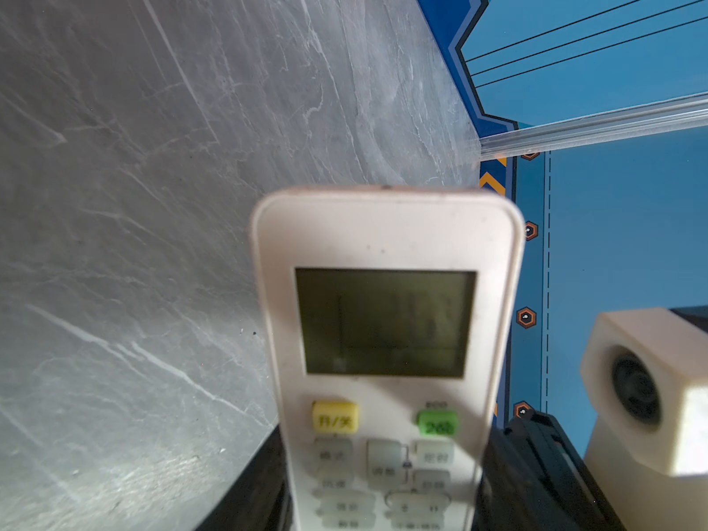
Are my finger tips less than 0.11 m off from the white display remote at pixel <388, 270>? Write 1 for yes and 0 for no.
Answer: 1
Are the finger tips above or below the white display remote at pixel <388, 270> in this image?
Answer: below
